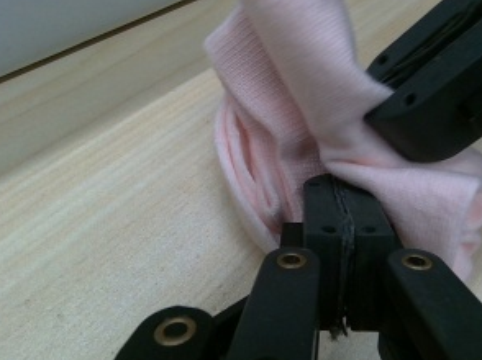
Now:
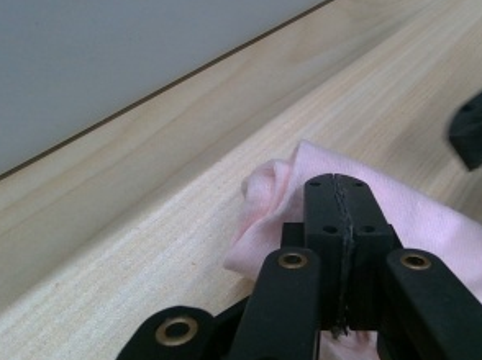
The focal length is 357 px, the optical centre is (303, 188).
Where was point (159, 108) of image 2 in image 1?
[119, 45]
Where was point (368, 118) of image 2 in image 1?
hidden
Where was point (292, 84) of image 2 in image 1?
hidden
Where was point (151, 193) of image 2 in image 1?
[102, 117]
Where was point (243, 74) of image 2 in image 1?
[206, 17]
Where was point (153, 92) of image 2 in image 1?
[113, 29]
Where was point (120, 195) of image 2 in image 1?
[72, 117]
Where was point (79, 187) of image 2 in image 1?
[32, 110]
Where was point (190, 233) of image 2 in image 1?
[137, 151]
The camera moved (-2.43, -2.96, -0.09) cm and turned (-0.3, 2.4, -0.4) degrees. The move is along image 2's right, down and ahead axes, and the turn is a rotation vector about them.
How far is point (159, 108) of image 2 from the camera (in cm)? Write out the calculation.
Match in image 1: (119, 45)
Lens distortion: small
With the camera's turn undone = (119, 45) rotated by (0.3, -2.4, 0.4) degrees = (100, 38)
Parallax in y = 38 - 108 = -70 px
Pixels from centre = 38 - 188 = -150 px
Depth = (focal length × move down - pixels from centre × move ahead) / parallax = (357 × (-2.96) - (-150) × (-0.09)) / (-70) = (-1056.72 - 13.5) / (-70) = -1070.22 / (-70) = 15.3 cm
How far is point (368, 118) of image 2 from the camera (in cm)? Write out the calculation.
Match in image 1: hidden, so can't triangulate
Depth by eye ≈ 16.7 cm
